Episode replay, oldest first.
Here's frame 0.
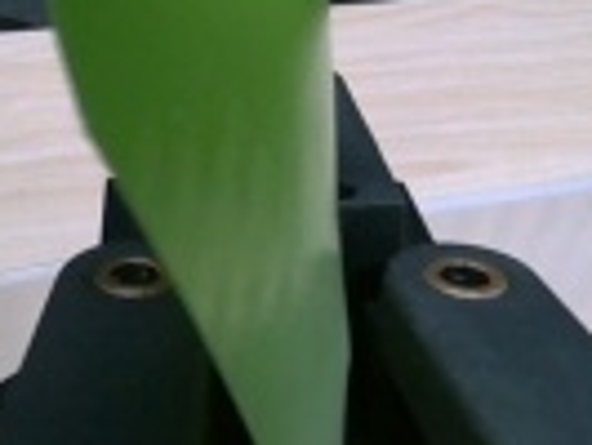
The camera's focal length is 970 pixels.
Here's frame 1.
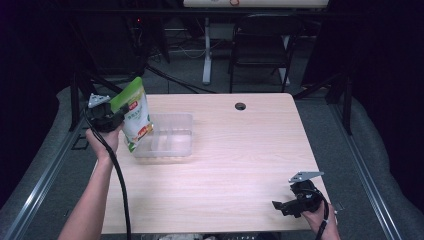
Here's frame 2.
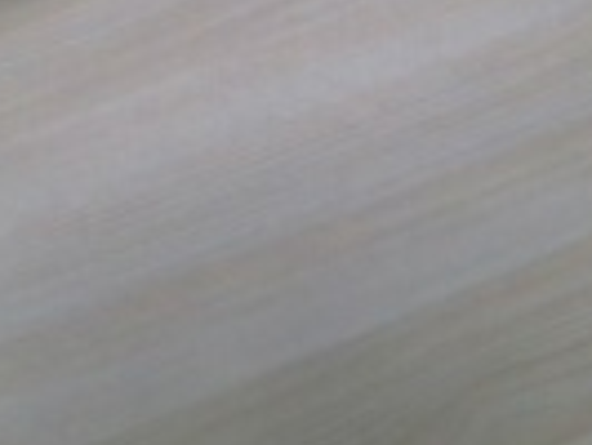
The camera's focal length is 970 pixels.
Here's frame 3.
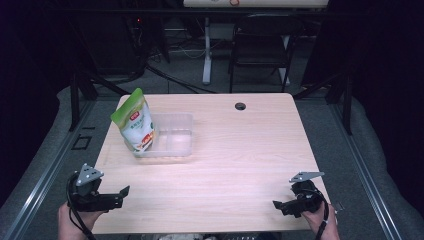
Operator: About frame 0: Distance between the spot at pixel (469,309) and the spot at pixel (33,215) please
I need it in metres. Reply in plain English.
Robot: The estimated distance from the spot at pixel (33,215) to the spot at pixel (469,309) is 0.309 meters.
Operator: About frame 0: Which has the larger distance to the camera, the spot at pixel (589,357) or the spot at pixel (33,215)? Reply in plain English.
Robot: When the spot at pixel (589,357) and the spot at pixel (33,215) are compared by camera distance, the farther is the spot at pixel (33,215).
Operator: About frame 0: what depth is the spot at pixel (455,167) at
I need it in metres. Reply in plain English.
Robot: The range from the camera to the spot at pixel (455,167) is 0.424 meters.
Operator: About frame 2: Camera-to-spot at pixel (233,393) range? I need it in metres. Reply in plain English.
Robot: The spot at pixel (233,393) lies at roughly 0.223 meters from the camera.
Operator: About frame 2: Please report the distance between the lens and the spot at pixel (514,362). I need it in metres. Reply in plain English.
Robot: In camera coordinates, the spot at pixel (514,362) has a depth of 0.232 meters.
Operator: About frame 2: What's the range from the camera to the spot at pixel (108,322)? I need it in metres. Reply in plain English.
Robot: The camera sees the spot at pixel (108,322) at a depth of 0.227 meters.
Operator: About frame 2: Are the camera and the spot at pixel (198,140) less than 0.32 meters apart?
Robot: yes
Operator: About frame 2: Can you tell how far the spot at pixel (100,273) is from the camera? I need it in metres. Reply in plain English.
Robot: The distance from the camera to the spot at pixel (100,273) is 0.231 meters.
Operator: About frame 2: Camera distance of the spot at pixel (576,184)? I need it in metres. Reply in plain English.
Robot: The camera sees the spot at pixel (576,184) at a depth of 0.250 meters.
